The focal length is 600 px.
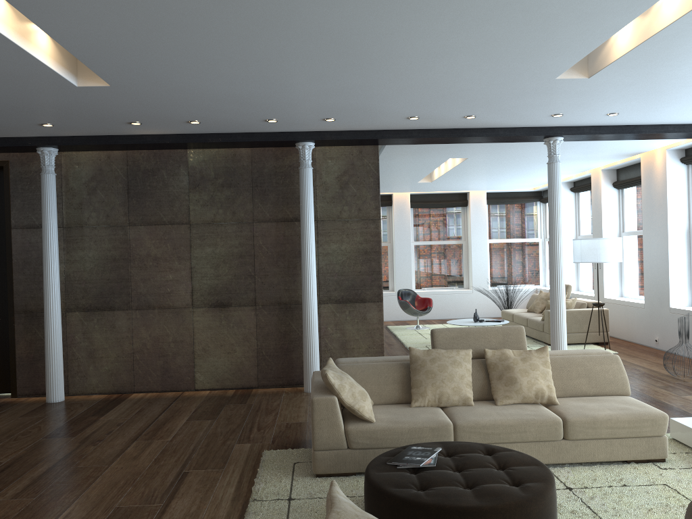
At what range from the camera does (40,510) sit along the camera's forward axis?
3832 millimetres

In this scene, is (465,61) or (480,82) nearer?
(465,61)

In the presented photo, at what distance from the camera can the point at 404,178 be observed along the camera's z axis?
36.9 ft

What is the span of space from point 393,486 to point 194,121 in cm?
435

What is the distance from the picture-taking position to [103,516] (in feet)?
12.2

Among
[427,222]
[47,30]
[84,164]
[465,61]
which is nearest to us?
[47,30]

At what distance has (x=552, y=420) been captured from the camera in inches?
168

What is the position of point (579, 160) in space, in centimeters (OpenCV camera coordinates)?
(376, -159, 964)

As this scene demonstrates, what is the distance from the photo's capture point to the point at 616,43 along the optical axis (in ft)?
14.9

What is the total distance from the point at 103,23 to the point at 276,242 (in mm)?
3897

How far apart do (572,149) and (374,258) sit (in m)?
3.53

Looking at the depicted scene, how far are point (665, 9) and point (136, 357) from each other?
6.28 metres

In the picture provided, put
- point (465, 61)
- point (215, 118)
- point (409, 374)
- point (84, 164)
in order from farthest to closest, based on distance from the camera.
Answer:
1. point (84, 164)
2. point (215, 118)
3. point (409, 374)
4. point (465, 61)

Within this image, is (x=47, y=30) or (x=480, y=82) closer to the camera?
(x=47, y=30)

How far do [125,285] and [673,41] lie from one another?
19.8 ft

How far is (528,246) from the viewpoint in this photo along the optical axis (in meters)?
14.6

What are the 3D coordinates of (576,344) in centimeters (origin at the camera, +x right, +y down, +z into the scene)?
(373, 138, 971)

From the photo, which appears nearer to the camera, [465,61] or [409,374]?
[465,61]

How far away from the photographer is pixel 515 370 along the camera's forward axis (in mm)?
4689

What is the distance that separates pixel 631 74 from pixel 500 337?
242 centimetres

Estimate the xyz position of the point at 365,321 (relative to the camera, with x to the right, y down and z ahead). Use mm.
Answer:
(234, 750, 7270)

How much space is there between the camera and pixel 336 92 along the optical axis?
5210mm

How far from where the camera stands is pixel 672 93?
5.59 meters
